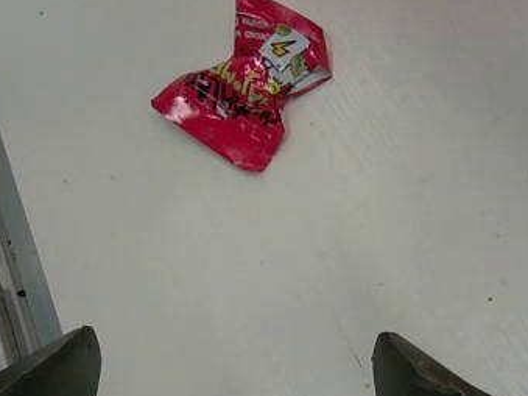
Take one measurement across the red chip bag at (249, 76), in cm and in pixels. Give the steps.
Actual span ~ 9.2 cm
Edge pixels: (203, 142), (294, 13)
Span in pixels = sqrt((294 - 203)**2 + (142 - 13)**2) = 158 px
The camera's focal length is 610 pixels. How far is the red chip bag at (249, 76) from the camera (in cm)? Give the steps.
Depth = focal length * actual span / span in pixels = 610 * 9.2 / 158 = 35.5 cm
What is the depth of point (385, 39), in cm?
35.2
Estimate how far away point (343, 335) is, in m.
0.317
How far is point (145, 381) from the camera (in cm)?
35.1
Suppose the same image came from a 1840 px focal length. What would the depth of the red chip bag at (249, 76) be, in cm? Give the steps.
Depth = focal length * actual span / span in pixels = 1840 * 9.2 / 158 = 107.1 cm
